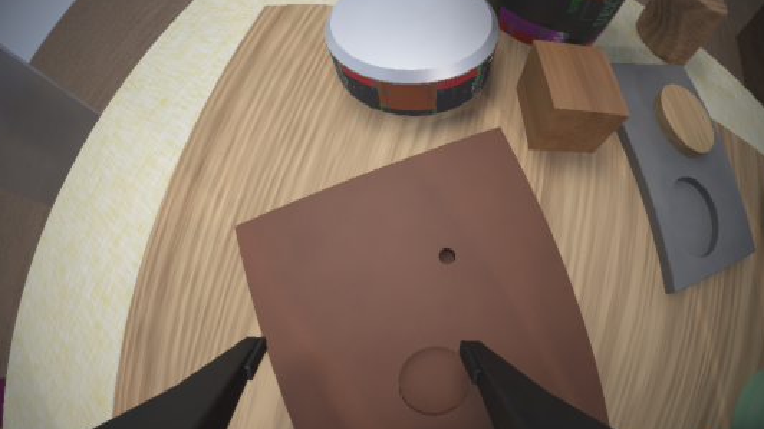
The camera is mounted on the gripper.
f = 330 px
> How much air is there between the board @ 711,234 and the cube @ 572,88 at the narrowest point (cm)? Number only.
1.4
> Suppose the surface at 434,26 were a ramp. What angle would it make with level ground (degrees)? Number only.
0
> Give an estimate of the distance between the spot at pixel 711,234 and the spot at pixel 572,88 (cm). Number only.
12.6
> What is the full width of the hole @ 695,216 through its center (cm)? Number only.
4.5
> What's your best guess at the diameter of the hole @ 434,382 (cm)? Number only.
3.0
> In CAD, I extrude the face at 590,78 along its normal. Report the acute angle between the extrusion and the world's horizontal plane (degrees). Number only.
90
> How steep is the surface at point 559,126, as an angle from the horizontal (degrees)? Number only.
90
